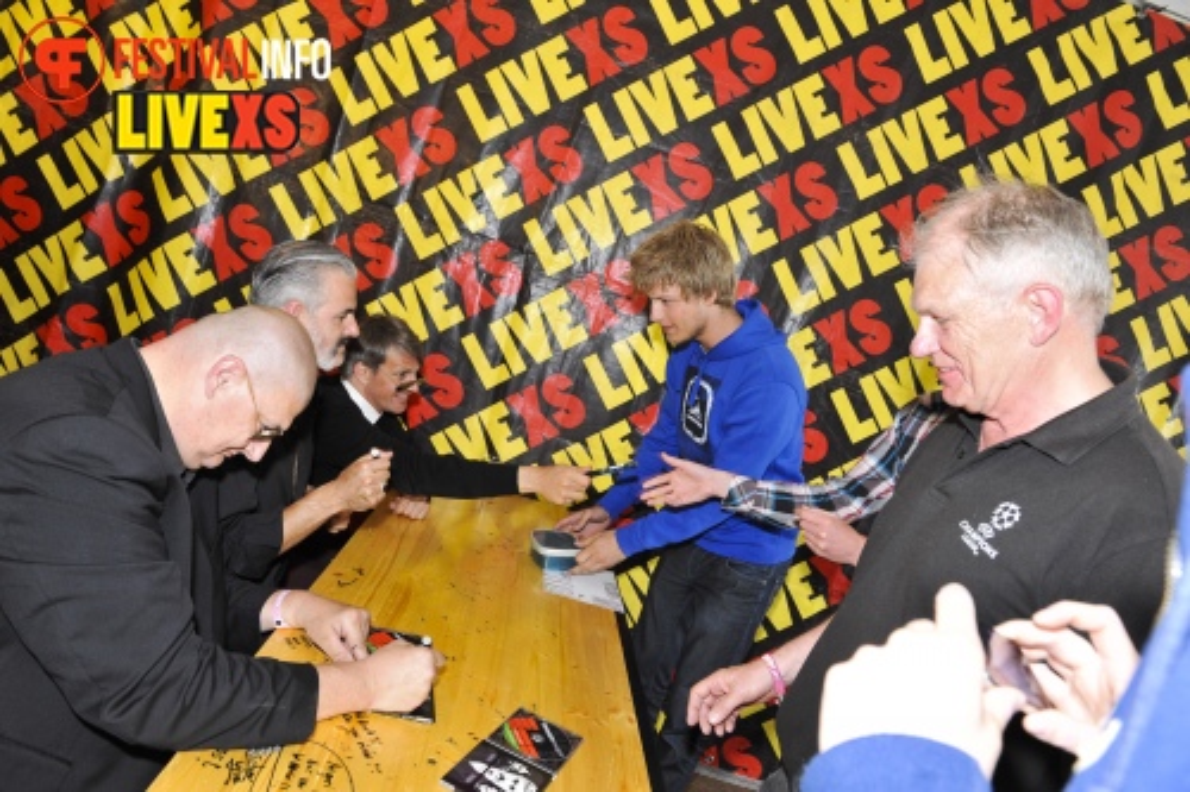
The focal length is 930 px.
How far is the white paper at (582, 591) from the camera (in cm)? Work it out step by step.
Edges: (543, 588), (619, 589)
Physical size ≈ 19.8 cm
Apparent size = √((619 − 543)² + (589 − 588)²) = 76 px
Distance from the camera = focal length × physical size / apparent size = 930 × 19.8 / 76 = 242.3 cm
